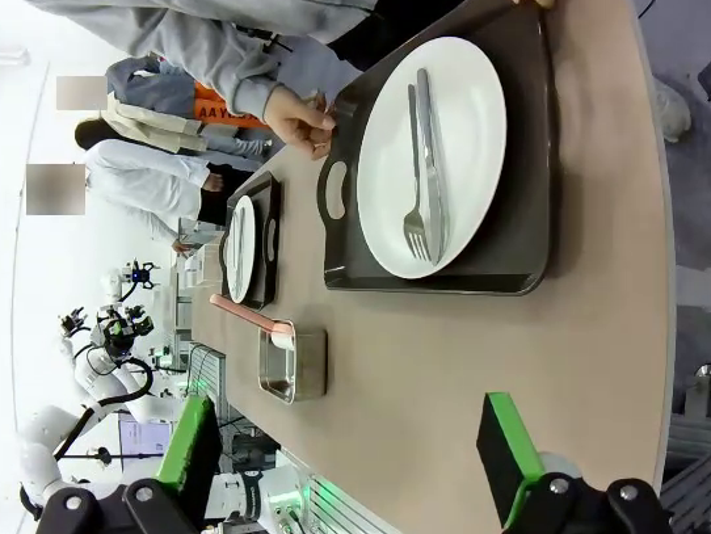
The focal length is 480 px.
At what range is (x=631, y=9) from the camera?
286 millimetres

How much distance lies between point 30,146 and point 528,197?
4.42 metres

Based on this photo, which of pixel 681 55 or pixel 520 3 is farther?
pixel 681 55

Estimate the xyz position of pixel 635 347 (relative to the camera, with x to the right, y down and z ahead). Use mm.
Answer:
(191, 54, 283)

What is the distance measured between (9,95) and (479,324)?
4649mm

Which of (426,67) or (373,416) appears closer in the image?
(426,67)

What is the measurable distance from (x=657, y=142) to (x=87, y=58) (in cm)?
473.9

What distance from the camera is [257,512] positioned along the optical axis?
1.05 meters

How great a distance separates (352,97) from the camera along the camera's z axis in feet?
2.17

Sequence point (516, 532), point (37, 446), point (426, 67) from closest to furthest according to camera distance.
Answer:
point (516, 532) < point (426, 67) < point (37, 446)

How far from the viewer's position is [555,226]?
1.164ft

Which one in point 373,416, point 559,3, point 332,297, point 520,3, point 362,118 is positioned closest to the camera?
point 559,3

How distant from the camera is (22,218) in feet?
11.20

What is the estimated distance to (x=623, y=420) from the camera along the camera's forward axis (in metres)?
0.28

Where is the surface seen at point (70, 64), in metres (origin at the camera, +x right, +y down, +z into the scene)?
(-2.662, -1.902, 3.610)

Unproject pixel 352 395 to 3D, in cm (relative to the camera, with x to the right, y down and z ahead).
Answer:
(-0.5, 17.3, 62.8)

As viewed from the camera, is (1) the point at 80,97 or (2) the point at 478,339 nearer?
(2) the point at 478,339

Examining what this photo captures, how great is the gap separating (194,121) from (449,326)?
2843mm

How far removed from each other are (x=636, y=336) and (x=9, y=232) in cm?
443.6

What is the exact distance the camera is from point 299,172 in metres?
0.86

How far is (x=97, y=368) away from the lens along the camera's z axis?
1.17 meters

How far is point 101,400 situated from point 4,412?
3.34 metres

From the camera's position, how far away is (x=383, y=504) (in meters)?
0.54
